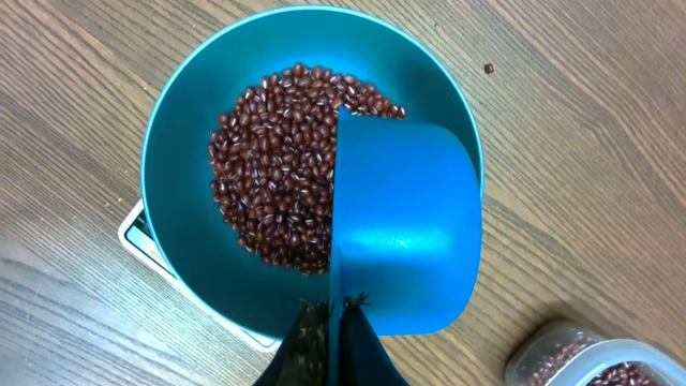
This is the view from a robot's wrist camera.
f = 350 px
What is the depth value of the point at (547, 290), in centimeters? Approximately 29.4 centimeters
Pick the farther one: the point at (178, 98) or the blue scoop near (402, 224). The point at (178, 98)
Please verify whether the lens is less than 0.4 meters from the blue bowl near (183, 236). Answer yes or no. Yes
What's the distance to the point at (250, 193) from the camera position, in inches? Approximately 8.3 inches
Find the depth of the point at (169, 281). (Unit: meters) Approximately 0.265 meters
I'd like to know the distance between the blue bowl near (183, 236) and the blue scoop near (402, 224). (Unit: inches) Approximately 5.4 inches
